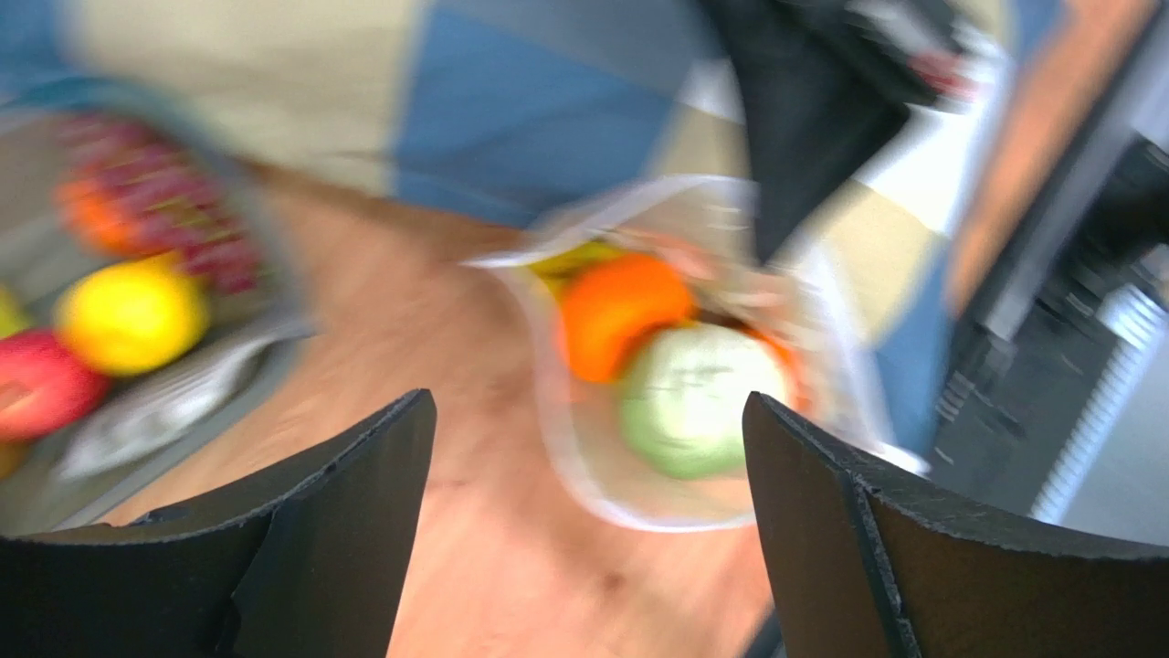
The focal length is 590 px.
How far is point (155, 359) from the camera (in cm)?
38.5
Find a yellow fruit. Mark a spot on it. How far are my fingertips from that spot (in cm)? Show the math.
Where the fingertips would meet: pixel (589, 410), depth ≈ 14.9 cm
Yellow fruit: pixel (131, 312), depth ≈ 36.9 cm
Ahead = object depth - fingertip depth = 36.9 - 14.9 = 22.0 cm
Right of the fingertips ≈ -28.9 cm
Down from the fingertips ≈ -3.3 cm
Straight-line distance = sqrt(ahead^2 + right^2 + down^2) = sqrt(22.0^2 + (-28.9)^2 + (-3.3)^2) = 36.5 cm
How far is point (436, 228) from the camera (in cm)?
47.4
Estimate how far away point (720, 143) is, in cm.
36.0
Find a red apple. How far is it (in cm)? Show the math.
Position in the image: (50, 389)
Edges: (54, 336), (54, 430)
Size in pixels = 430 - 336 = 94 px
Real size ≈ 6.0 cm
Distance = focal length * real size / size in pixels = 590 * 6.0 / 94 = 37.7 cm
